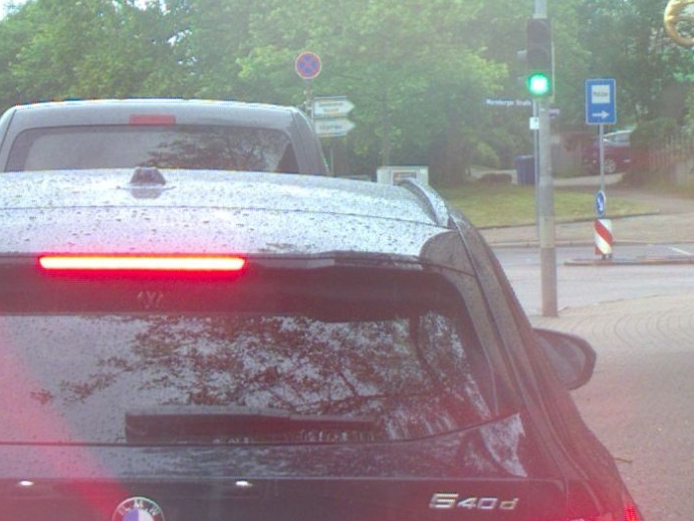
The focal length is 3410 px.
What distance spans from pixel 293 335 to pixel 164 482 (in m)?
0.31

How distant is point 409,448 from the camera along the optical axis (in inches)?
208

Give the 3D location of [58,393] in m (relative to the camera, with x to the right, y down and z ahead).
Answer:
(-0.45, 0.21, 5.32)

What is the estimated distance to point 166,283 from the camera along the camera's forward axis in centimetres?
535

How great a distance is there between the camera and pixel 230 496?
5.27 meters

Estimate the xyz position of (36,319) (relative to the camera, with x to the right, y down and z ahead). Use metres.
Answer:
(-0.48, 0.09, 5.30)

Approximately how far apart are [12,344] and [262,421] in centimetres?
42

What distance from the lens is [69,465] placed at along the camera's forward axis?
5278 mm

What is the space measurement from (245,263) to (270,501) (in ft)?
1.21

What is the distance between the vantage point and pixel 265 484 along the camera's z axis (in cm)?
531

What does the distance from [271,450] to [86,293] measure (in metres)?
0.53

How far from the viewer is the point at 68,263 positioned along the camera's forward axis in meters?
5.27

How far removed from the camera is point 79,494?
208 inches

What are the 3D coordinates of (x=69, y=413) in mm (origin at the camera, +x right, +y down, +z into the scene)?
(-426, 234, 5236)

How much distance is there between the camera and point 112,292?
18.5 ft

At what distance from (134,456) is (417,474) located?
0.44 m

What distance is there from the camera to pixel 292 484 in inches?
211
